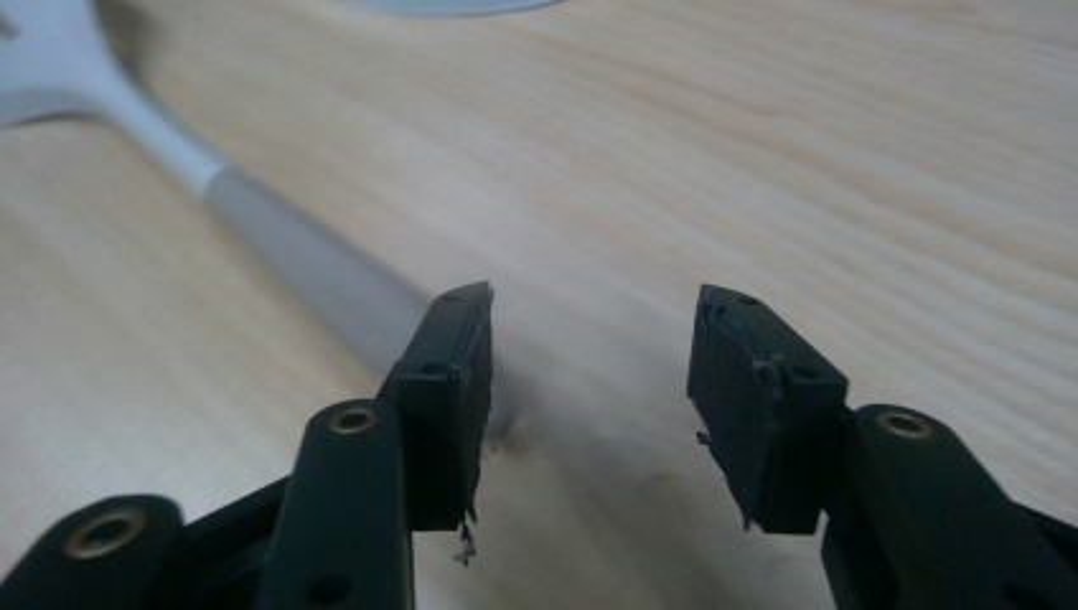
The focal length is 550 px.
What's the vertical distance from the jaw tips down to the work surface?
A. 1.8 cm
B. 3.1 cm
B
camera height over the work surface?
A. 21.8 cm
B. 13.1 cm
B
